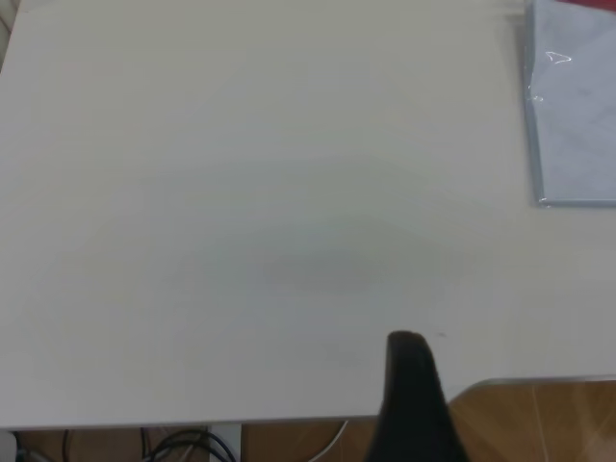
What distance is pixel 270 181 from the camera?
538 millimetres

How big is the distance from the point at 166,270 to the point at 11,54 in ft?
0.992

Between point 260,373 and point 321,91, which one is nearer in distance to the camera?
point 260,373

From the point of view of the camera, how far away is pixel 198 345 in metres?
0.474

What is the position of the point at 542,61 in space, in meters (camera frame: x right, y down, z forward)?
(0.221, -0.172, 0.578)

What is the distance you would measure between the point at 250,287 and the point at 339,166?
0.141 metres

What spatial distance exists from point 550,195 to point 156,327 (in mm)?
356

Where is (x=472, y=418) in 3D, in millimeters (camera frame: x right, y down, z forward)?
(340, 390, 1282)

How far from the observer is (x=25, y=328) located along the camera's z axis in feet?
1.578

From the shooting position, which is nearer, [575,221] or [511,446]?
[575,221]

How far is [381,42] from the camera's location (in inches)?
23.83

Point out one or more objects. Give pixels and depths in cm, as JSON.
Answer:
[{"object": "bench", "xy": [242, 240], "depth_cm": 51.3}, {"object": "bag", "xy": [577, 116], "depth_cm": 55.4}]

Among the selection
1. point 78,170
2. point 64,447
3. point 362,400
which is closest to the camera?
point 362,400

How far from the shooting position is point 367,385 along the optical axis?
0.458 m

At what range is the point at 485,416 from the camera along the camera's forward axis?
128.3cm

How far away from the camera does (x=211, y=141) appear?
55.7 centimetres

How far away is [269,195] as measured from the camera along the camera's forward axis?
1.745 feet

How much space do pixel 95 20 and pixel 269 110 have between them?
0.219 meters
